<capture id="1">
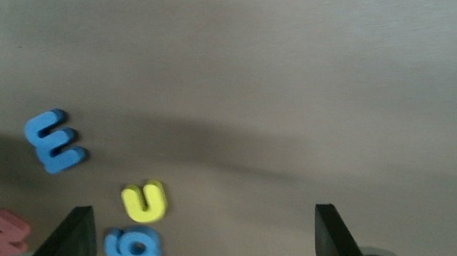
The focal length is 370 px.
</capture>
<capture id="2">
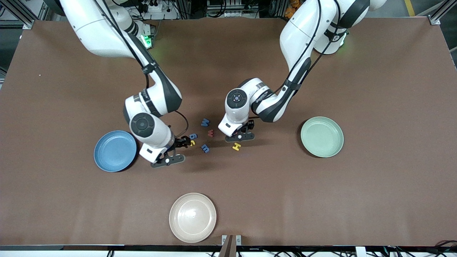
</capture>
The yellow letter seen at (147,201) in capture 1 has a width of 2.7 cm.
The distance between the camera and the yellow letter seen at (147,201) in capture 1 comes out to 24.0 cm.
